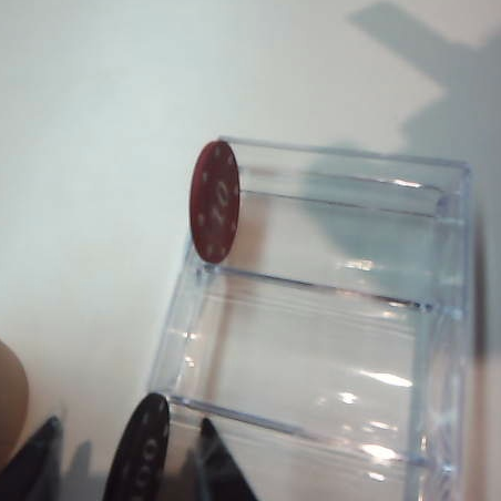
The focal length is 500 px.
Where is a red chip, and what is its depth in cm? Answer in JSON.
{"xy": [215, 191], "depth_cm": 15.0}
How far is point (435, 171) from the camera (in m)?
0.174
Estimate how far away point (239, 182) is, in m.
0.172
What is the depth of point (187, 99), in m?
0.207
